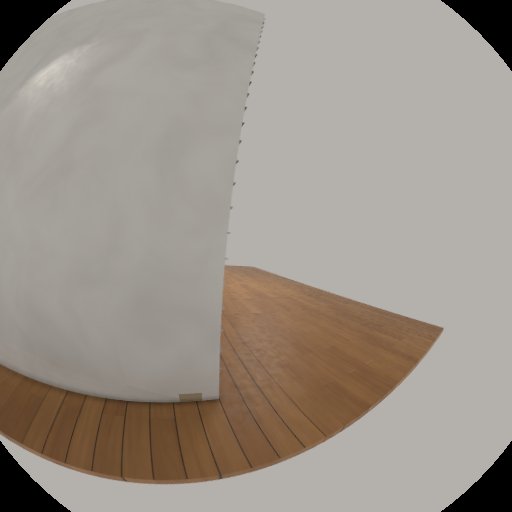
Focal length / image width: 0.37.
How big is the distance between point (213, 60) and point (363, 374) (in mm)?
1949

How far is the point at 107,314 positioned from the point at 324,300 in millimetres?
2833

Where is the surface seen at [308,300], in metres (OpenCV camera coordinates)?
(0.794, 0.673, 2.750)

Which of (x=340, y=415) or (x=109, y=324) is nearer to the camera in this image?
(x=109, y=324)

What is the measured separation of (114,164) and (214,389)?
1.001 metres

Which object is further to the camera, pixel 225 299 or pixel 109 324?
pixel 225 299

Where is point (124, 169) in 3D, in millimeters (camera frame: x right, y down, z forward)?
(-456, -300, 501)

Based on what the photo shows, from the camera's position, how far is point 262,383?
87.3cm

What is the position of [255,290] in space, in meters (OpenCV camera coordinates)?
(-0.008, 0.576, 3.142)

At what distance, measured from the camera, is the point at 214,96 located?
0.591 m

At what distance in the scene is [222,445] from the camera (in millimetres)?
443

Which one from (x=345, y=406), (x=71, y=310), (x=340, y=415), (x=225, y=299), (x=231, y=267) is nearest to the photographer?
(x=71, y=310)

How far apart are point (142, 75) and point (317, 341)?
6.693ft

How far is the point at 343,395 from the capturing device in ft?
2.438

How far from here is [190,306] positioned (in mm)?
642

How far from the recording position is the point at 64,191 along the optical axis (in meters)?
0.405

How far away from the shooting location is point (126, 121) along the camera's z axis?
46.9cm

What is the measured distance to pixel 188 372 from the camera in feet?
2.135

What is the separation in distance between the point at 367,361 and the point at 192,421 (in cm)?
118.1

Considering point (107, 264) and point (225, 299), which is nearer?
point (107, 264)

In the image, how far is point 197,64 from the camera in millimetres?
529

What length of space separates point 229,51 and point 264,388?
1.792 m

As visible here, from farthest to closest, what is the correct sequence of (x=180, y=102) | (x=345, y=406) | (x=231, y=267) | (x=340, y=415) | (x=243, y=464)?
(x=231, y=267), (x=345, y=406), (x=340, y=415), (x=180, y=102), (x=243, y=464)
